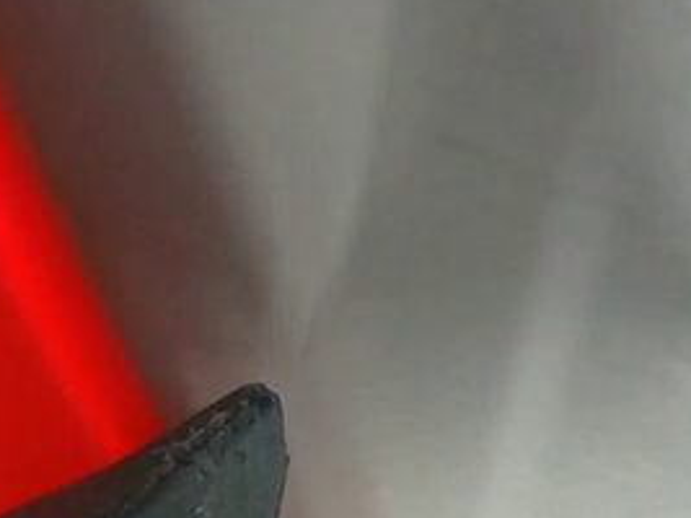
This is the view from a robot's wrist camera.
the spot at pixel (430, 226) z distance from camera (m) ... 0.152
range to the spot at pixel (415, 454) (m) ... 0.170
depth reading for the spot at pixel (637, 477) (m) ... 0.168
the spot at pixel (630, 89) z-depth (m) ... 0.140
